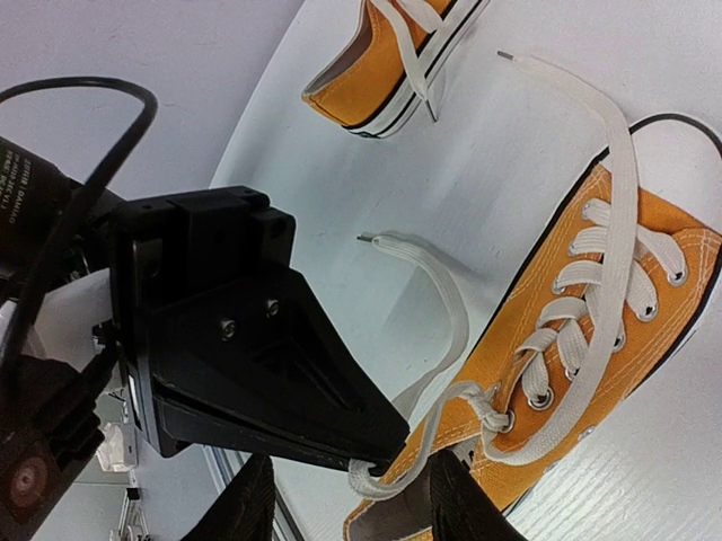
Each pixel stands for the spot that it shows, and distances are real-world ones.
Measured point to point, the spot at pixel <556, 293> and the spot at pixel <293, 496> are 28 cm apart.
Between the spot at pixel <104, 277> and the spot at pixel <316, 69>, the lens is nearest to the spot at pixel <104, 277>.
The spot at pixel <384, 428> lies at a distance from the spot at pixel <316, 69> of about 43 cm.
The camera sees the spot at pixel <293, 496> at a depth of 30 cm.
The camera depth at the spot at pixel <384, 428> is 11 cm.
